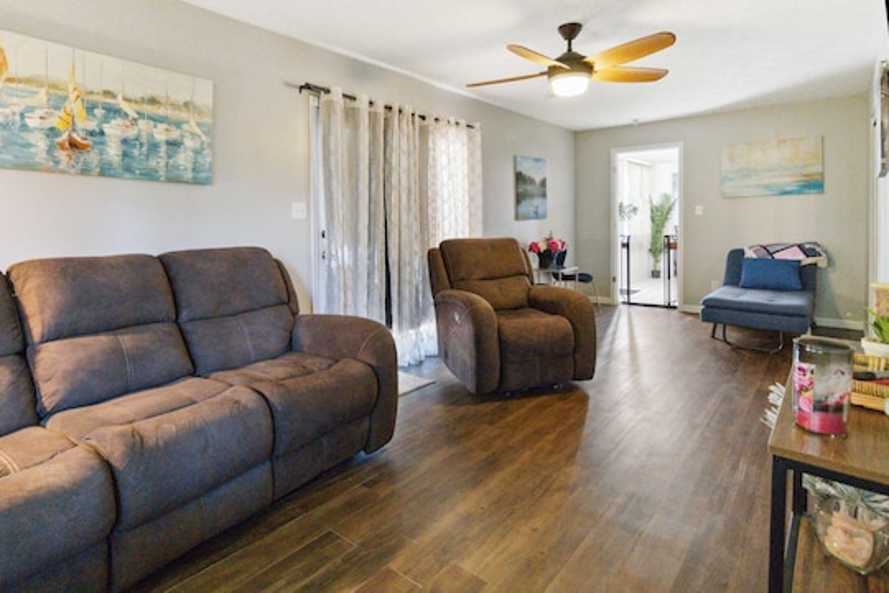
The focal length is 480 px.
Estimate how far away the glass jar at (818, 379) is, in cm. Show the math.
Edge pixels: (823, 338), (818, 435)
Physical span: about 25.1 cm
Span in the image = sqrt((823 - 818)^2 + (435 - 338)^2) = 97 px
Distance from the camera = focal length * physical span / span in the image = 480 * 25.1 / 97 = 124.2 cm
